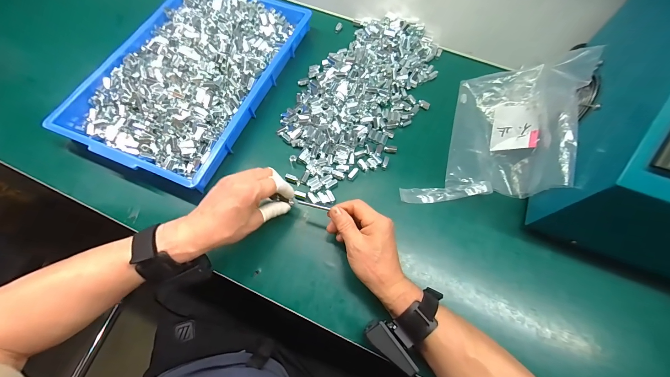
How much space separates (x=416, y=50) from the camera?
55.7 centimetres

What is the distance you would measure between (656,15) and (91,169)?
2.666ft

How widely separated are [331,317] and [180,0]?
0.673 meters

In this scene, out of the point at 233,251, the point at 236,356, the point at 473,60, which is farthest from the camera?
the point at 473,60

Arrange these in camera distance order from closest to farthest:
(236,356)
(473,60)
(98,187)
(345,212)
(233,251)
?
1. (345,212)
2. (233,251)
3. (98,187)
4. (236,356)
5. (473,60)

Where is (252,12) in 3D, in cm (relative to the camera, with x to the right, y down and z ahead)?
(-16.1, -34.3, 54.8)

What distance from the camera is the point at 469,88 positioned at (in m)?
0.533

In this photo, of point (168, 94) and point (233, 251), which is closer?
point (233, 251)

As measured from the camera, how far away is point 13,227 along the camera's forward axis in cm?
125.8

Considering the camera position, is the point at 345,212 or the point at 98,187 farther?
the point at 98,187

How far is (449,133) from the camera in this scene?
501 millimetres

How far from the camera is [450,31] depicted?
56.1 cm

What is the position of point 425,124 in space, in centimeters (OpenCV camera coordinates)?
(16.4, -11.6, 50.8)

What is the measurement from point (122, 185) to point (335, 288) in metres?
0.378

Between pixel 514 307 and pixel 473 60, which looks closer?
pixel 514 307

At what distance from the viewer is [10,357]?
27.0 centimetres

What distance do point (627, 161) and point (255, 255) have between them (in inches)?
17.89

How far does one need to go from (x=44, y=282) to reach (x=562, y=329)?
620 mm

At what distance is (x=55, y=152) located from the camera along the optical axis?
48.4 cm

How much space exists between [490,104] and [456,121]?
6.6cm

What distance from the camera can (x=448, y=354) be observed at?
1.037 ft

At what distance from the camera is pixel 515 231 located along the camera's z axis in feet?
1.432

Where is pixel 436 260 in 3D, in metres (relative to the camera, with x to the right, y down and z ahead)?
(0.151, 0.107, 0.419)
